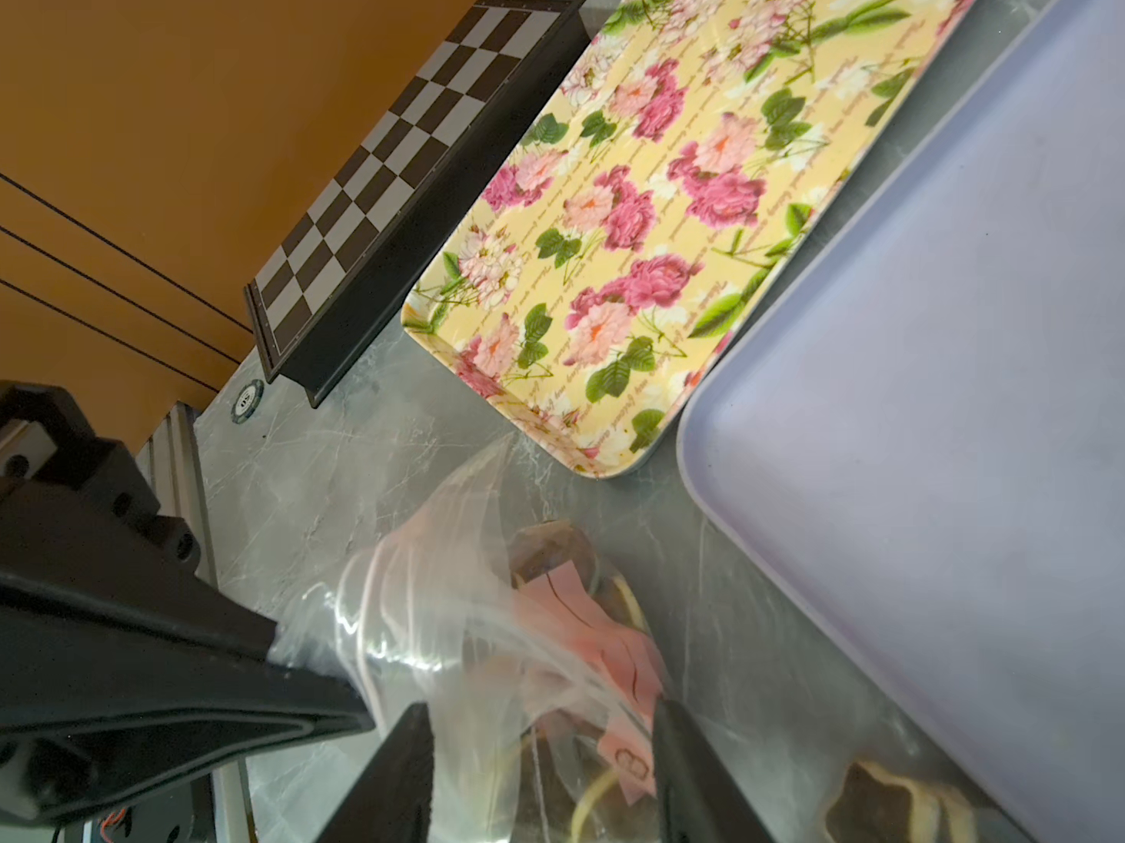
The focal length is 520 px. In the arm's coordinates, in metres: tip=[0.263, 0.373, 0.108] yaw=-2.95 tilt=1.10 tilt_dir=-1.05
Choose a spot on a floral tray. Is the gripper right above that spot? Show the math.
Floral tray: pixel (715, 114)
Going straight down, the gripper lands at: (625, 739)
Gap right in the picture ≈ 0.051 m
Gap up in the picture ≈ 0.268 m
Picture right, in the arm's axes = (cos(yaw), sin(yaw)) = (cos(-2.95), sin(-2.95)) = (-0.982, -0.190)
Picture up, in the arm's axes = (-sin(yaw), cos(yaw)) = (0.190, -0.982)
Move = gap right · picture right + gap up · picture up = 0.051 · (-0.982, -0.190) + 0.268 · (0.190, -0.982) = (0.001, -0.273) m
Goal = tip + move = (0.263, 0.373) + (0.001, -0.273) = (0.264, 0.100) m
Distance to move = √(0.001² + (-0.273)²) = 0.273 m
Lined up (within 0.02 m)? 0.273 ≥ 0.02, so no
